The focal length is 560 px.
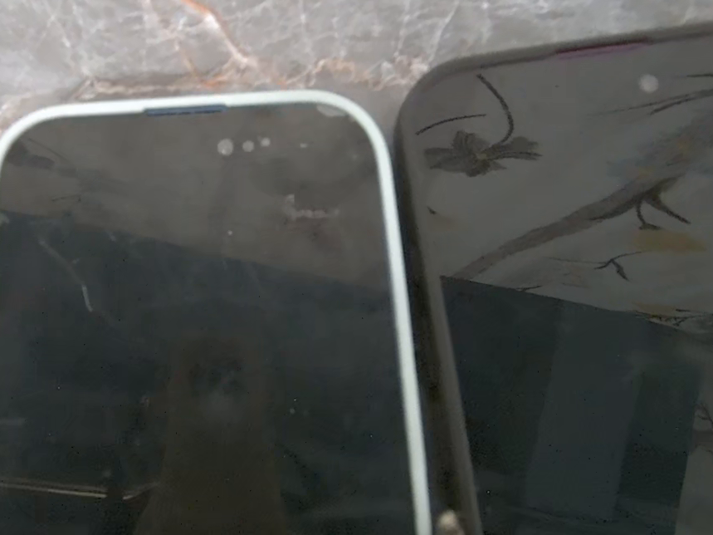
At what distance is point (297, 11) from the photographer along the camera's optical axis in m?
0.124

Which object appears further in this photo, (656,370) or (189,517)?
(656,370)

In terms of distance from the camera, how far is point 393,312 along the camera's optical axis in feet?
0.326

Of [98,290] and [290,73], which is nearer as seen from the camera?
[98,290]

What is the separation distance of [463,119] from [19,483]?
98 millimetres

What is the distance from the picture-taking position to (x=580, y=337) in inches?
4.31

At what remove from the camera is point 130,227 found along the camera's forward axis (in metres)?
0.093

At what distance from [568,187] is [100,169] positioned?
8.3cm

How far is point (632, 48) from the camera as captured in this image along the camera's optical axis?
12.1cm

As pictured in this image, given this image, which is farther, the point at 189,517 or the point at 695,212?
the point at 695,212

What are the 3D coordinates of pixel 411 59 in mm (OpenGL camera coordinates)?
(10, 41, -126)

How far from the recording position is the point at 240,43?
12.0 centimetres

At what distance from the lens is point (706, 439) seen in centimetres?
11.0

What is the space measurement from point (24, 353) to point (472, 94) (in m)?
0.092

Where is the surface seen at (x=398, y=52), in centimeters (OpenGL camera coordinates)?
(0.7, 4.3, -12.6)

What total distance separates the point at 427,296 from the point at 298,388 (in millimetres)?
28

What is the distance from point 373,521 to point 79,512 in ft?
0.152

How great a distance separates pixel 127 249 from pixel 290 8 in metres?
0.064

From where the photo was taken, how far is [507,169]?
11.2 centimetres

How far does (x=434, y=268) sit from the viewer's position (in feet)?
0.352

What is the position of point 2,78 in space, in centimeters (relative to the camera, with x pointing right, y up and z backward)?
(-7.7, 4.0, -10.9)
